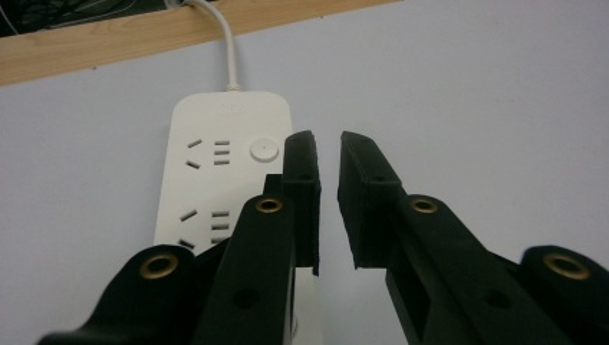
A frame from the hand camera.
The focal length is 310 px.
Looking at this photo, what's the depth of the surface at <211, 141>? 16.5 centimeters
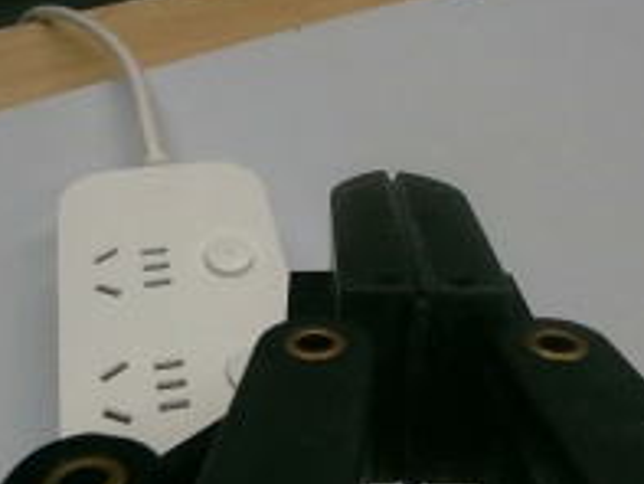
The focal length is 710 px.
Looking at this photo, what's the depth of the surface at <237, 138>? 31.5 centimeters
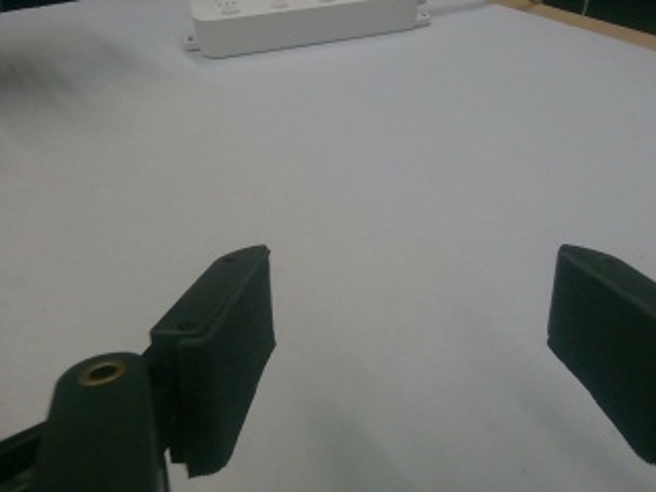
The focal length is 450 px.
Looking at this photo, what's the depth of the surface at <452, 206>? 23.3 centimeters
